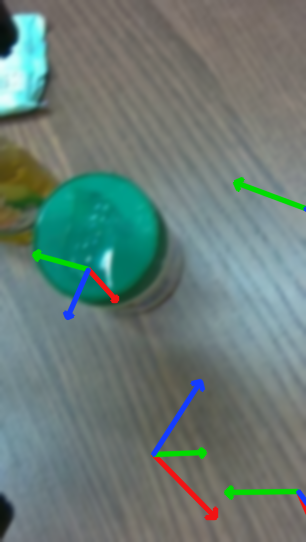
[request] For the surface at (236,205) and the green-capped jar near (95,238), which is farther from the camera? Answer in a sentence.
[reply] Of the surface at (236,205) and the green-capped jar near (95,238), the one farther from the camera is the surface at (236,205).
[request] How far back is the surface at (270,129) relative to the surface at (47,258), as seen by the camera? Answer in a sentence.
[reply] How much farther the surface at (270,129) is than the surface at (47,258) from the camera: 2.9 inches.
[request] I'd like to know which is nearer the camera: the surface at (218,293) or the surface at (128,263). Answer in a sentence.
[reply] In the comparison between the surface at (218,293) and the surface at (128,263), the closer to the camera is the surface at (128,263).
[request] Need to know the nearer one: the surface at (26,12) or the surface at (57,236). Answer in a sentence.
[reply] The nearer to the camera, of the surface at (26,12) and the surface at (57,236), is the surface at (57,236).
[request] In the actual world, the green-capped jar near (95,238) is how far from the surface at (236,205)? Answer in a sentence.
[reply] The green-capped jar near (95,238) and the surface at (236,205) sit about 4.5 inches from each other.
